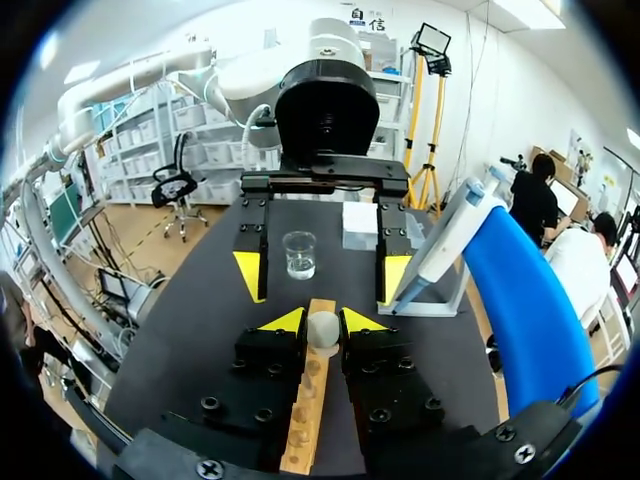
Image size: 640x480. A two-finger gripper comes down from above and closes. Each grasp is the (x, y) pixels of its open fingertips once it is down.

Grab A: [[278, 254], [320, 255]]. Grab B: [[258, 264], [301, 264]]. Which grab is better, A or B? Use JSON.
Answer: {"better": "A", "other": "finger_hits_object"}

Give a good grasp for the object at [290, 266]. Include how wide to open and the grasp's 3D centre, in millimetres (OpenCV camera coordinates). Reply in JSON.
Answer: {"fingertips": [[279, 254], [320, 251]], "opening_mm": 83, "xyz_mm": [-48, 38, 421]}

